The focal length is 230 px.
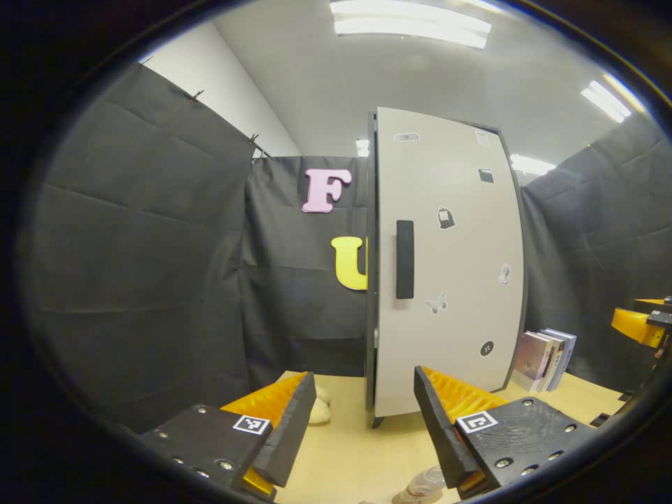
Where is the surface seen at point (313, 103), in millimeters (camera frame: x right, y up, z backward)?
(-344, 2190, -2300)

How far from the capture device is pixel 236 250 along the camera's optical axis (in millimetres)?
1202

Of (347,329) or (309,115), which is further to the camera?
(309,115)

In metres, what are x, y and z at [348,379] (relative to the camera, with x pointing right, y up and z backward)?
(0.039, -0.613, -0.811)

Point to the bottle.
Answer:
(424, 482)

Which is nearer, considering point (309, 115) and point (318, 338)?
point (318, 338)

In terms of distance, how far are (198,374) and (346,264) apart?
40.27 inches

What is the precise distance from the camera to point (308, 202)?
1376mm

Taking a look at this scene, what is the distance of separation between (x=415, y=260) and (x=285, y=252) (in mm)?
962

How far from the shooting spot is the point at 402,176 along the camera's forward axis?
0.40 m

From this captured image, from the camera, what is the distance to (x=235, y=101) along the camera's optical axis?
1566 millimetres

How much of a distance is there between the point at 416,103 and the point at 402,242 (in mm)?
2767

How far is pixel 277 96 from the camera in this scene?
213.4cm

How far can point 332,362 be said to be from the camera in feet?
3.50

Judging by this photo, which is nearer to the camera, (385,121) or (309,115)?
(385,121)

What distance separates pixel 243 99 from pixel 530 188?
2789mm

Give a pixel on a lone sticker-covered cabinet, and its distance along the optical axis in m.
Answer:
(449, 273), 0.381 m

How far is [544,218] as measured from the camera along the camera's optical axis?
97.0cm

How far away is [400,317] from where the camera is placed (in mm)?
369
